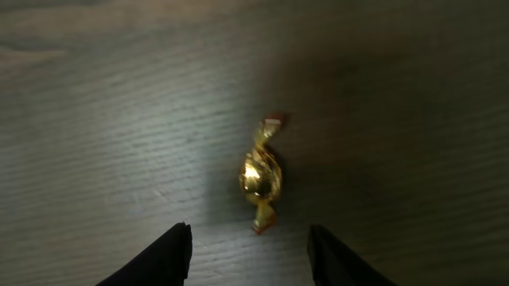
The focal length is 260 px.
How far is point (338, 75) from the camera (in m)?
0.13
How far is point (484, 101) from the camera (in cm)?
13.1
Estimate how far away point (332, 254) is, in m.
0.07
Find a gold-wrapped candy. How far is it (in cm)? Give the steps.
Position in the image: (260, 177)
Edge pixels: (259, 233), (262, 121)
Size in pixels = √((262 − 259)² + (233 − 121)²) = 112 px
True size ≈ 6.0 cm
Depth = focal length × true size ÷ size in pixels = 260 × 6.0 ÷ 112 = 13.9 cm
